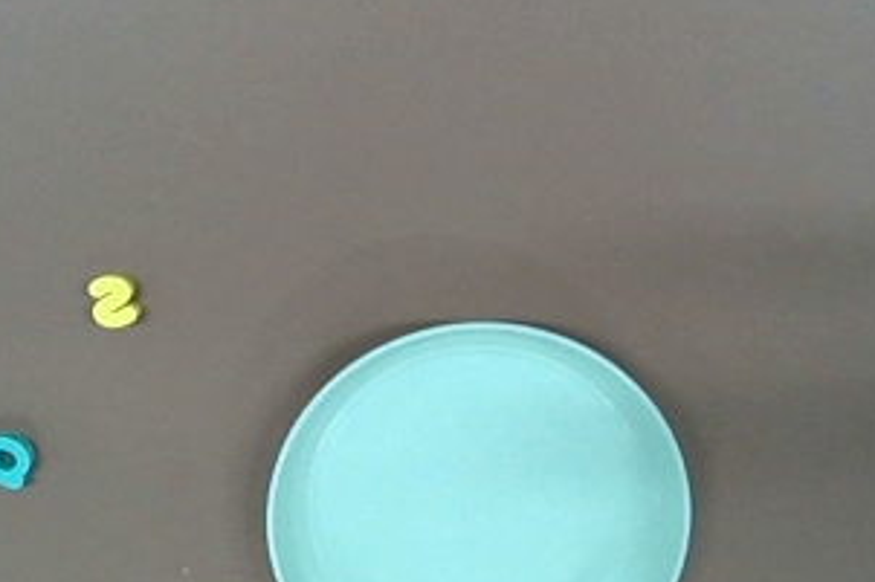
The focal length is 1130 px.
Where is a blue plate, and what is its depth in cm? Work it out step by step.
Pixel: (476, 496)
Edges: (268, 516), (688, 516)
Size in pixels = 688 − 268 = 420 px
True size ≈ 19.7 cm
Distance = focal length × true size / size in pixels = 1130 × 19.7 / 420 = 53.0 cm
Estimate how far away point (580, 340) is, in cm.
53.0
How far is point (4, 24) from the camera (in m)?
0.49
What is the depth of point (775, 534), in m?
0.56
